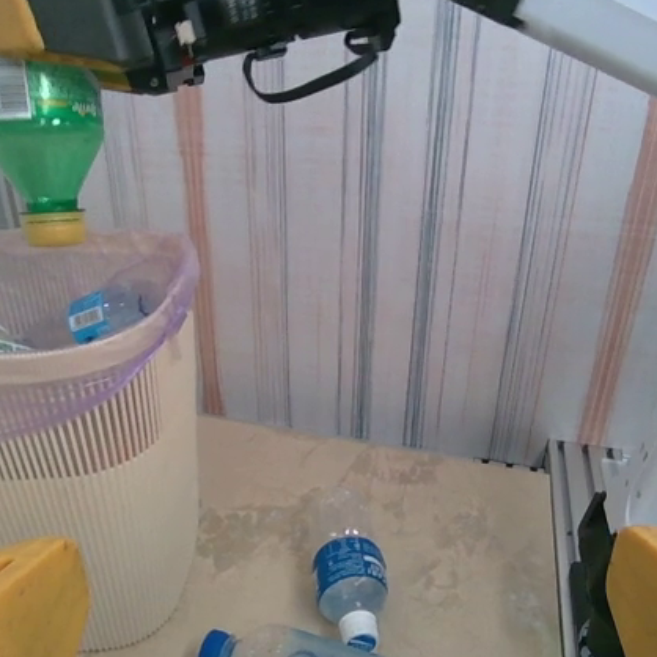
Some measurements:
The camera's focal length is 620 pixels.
Give the green plastic bottle's coordinates in the camera frame, in m, with axes x right, y down, z forward.
Answer: (-0.142, -0.106, 0.288)
